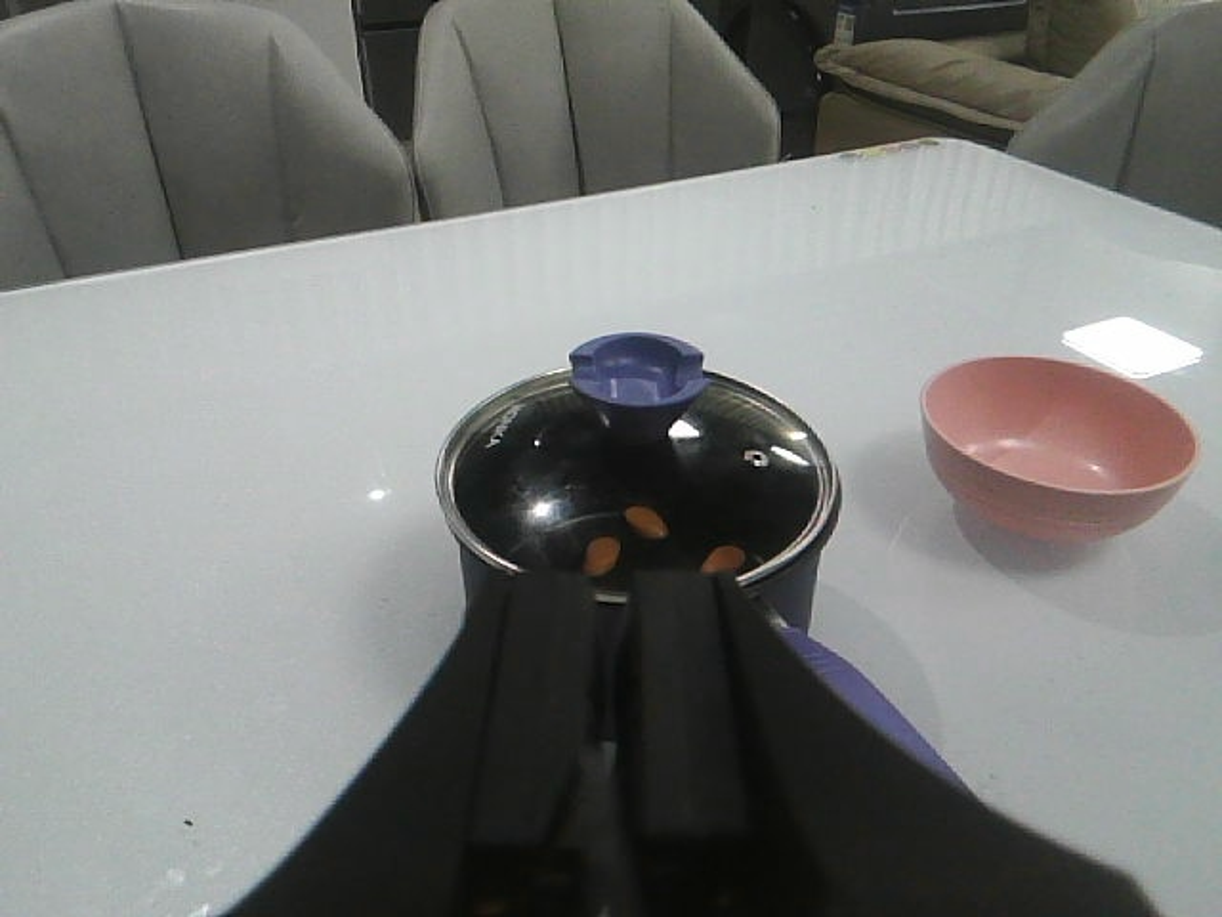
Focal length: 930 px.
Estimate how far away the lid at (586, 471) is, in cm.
40.9
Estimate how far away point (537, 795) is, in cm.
7.6
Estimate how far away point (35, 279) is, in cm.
96.3
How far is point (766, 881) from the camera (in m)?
0.075
